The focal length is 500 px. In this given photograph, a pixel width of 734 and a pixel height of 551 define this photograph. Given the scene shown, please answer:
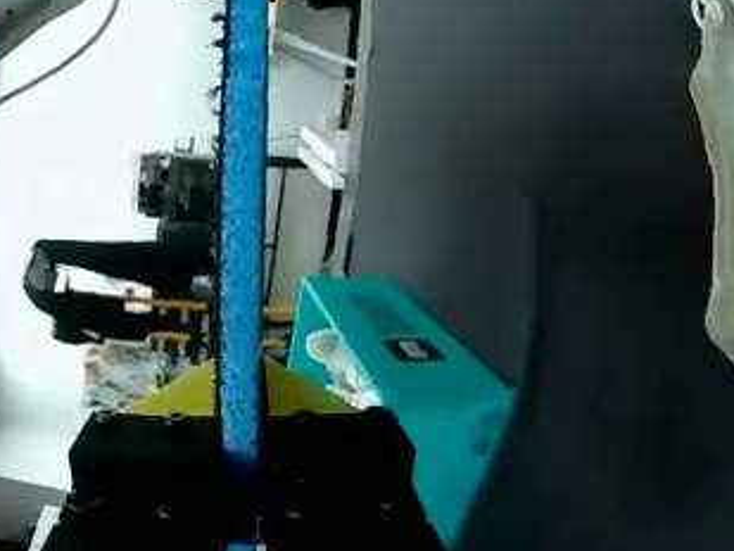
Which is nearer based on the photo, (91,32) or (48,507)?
(91,32)

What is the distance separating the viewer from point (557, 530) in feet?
1.25

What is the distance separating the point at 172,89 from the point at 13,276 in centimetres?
174.3

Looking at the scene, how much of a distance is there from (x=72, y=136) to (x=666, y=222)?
3.26 metres

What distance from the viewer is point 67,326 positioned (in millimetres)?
2353

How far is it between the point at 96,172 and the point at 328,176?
5.019 feet

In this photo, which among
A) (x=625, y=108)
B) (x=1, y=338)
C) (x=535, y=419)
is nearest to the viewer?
(x=625, y=108)

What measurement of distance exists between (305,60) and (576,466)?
3.06 metres

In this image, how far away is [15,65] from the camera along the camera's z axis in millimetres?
2424

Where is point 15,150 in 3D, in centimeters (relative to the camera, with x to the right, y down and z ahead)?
(-226.3, -74.2, 260.1)

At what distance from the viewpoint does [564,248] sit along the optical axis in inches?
16.77

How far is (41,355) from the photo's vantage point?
3.08m

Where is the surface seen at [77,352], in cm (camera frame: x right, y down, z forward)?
(-200.8, 63.8, 314.3)

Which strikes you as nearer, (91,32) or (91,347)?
(91,32)

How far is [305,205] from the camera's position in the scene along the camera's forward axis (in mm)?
3277

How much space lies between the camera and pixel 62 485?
278.3 centimetres

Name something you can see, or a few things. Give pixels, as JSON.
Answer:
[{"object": "insole", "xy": [241, 136]}]

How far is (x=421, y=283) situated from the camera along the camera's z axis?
690mm
